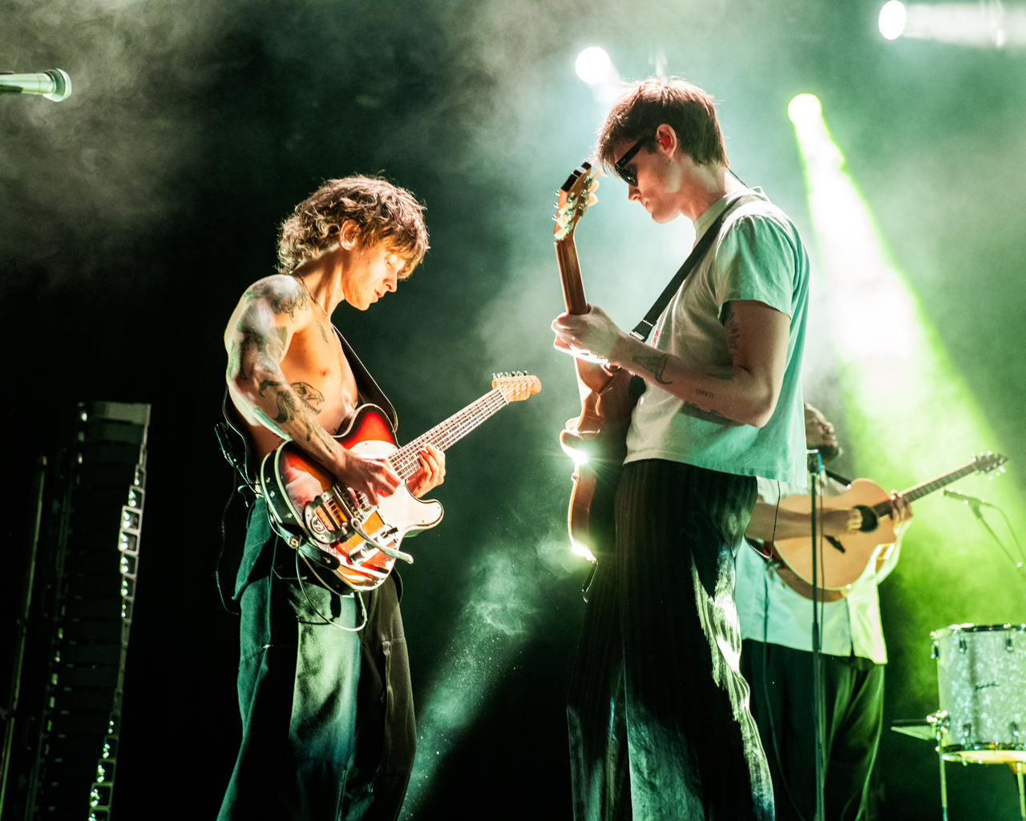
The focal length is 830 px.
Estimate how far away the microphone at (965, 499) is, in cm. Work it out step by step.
Edges: (944, 488), (992, 508)
True size parallel to the image plane ≈ 30.9 cm
Apparent size = sqrt((992 - 944)^2 + (508 - 488)^2) = 52 px
Distance = focal length * true size / apparent size = 830 * 30.9 / 52 = 493.2 cm
